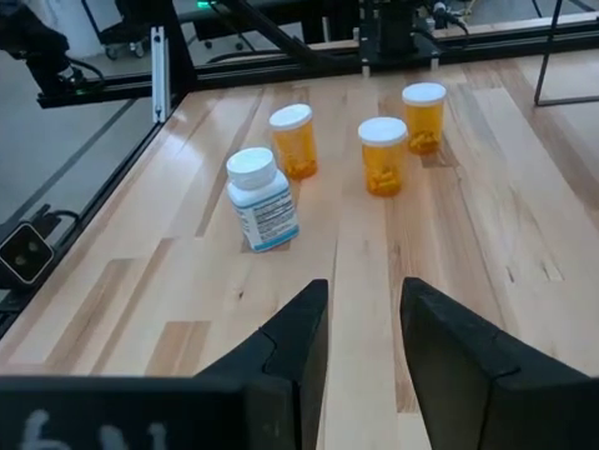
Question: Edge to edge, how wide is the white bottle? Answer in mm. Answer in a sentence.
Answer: It measures about 49 millimetres.

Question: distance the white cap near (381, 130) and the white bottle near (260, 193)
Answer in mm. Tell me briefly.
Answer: Somewhere around 128 millimetres.

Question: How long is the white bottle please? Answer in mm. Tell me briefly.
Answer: 87 millimetres end to end.

